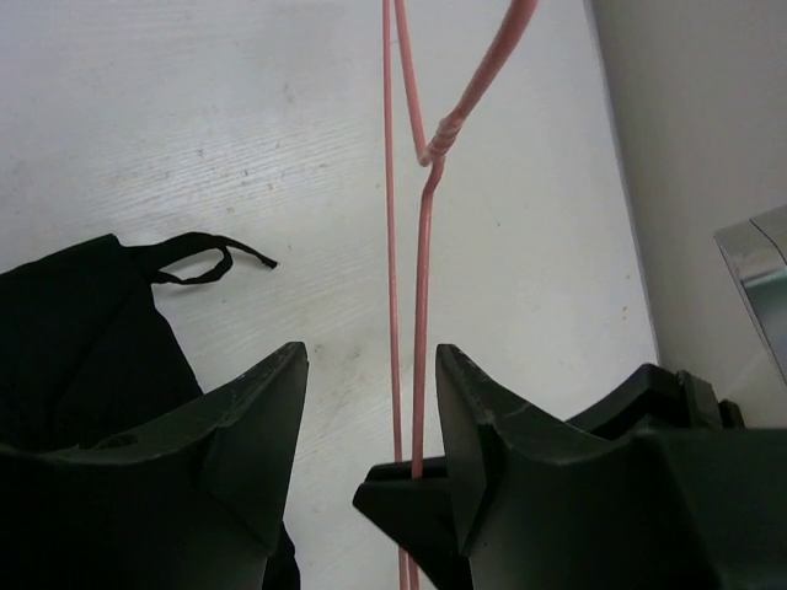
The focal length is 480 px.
### How far ahead of your fingertips is the black drawstring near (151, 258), counting only the way the gripper faces in meters? No need to be exact. Digits only.
0.11

### Is it a move to the right to line the TCP up with the black drawstring?
No.

